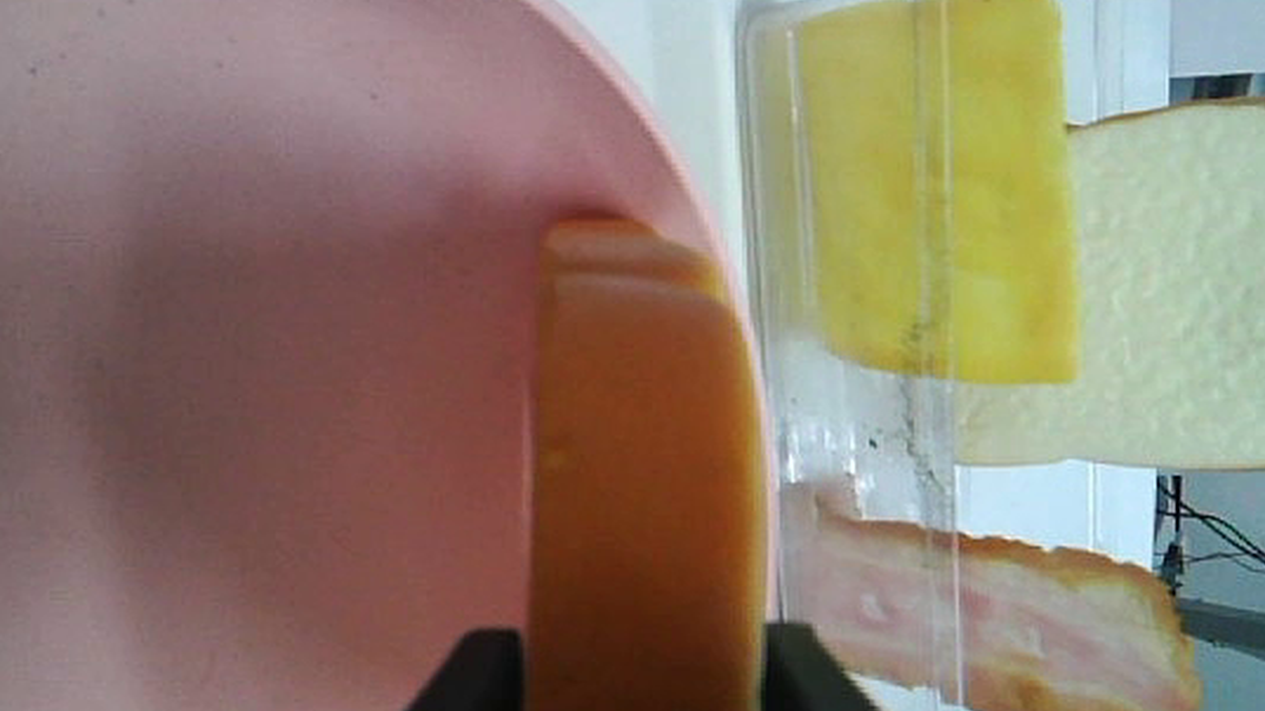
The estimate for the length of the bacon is 10.0cm.
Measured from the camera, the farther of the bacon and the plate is the bacon.
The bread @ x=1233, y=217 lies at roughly 31.4cm from the camera.
